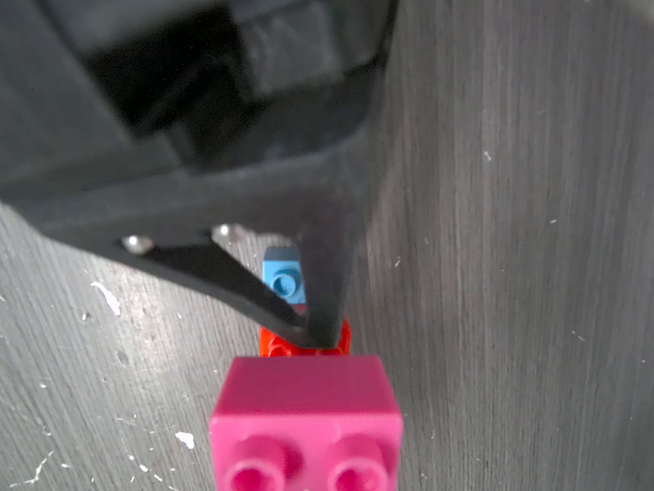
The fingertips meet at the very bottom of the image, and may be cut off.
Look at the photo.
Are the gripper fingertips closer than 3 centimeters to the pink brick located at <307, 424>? nope
